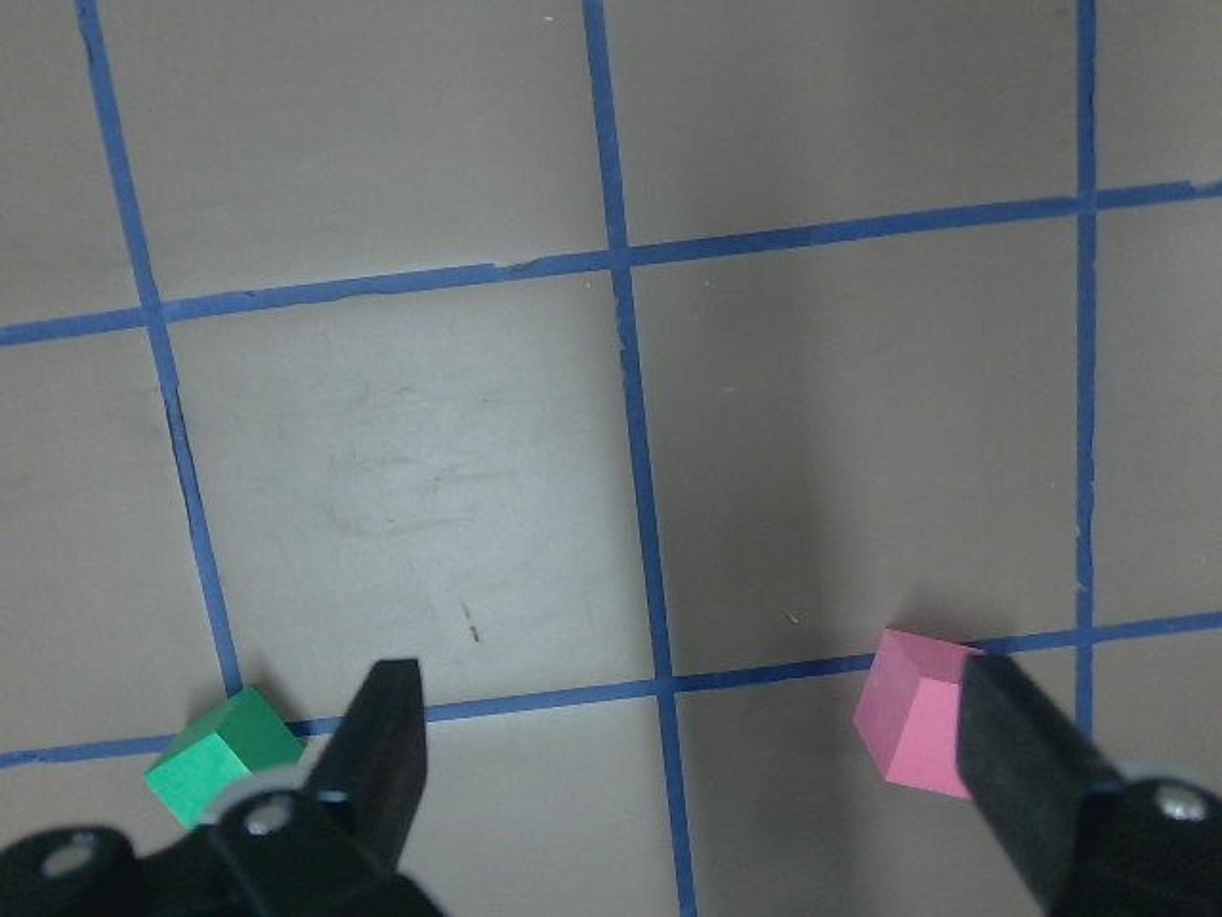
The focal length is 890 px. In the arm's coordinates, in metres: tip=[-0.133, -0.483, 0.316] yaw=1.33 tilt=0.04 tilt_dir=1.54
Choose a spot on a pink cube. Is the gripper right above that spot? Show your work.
Pink cube: pixel (905, 717)
Spot straight below the gripper: (636, 411)
Gap right in the image ≈ 0.131 m
Gap up in the image ≈ -0.150 m
Image right, in the arm's axes = (cos(yaw), sin(yaw)) = (cos(1.33), sin(1.33)) = (0.238, 0.971)
Image up, in the arm's axes = (-sin(yaw), cos(yaw)) = (-0.971, 0.238)
Move = gap right × image right + gap up × image up = 0.131 × (0.238, 0.971) + (-0.150) × (-0.971, 0.238) = (0.177, 0.092) m
New position = tip + move = (-0.133, -0.483) + (0.177, 0.092) = (0.044, -0.391) m
Length of the move = √(0.177² + 0.092²) = 0.199 m
Lined up (within 0.02 m)? 0.199 ≥ 0.02, so no
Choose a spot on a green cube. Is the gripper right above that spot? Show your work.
Green cube: pixel (239, 740)
Spot straight below the gripper: (636, 411)
Gap right in the image ≈ -0.210 m
Gap up in the image ≈ -0.162 m
Image right, in the arm's axes = (cos(yaw), sin(yaw)) = (cos(1.33), sin(1.33)) = (0.238, 0.971)
Image up, in the arm's axes = (-sin(yaw), cos(yaw)) = (-0.971, 0.238)
Move = gap right × image right + gap up × image up = -0.210 × (0.238, 0.971) + (-0.162) × (-0.971, 0.238) = (0.107, -0.242) m
New position = tip + move = (-0.133, -0.483) + (0.107, -0.242) = (-0.026, -0.725) m
Length of the move = √(0.107² + (-0.242)²) = 0.265 m
Lined up (within 0.02 m)? 0.265 ≥ 0.02, so no
